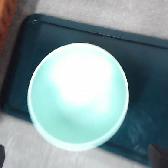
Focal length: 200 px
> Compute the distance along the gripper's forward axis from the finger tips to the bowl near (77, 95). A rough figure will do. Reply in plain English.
The approach-axis offset between the TCP and the bowl near (77, 95) is 16 centimeters.
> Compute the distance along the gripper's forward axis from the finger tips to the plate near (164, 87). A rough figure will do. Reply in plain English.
The approach-axis offset between the TCP and the plate near (164, 87) is 14 centimeters.
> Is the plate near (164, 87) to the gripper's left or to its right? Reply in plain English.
With the gripper as reference, the plate near (164, 87) sits to the right.
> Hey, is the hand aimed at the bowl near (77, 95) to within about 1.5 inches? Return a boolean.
True
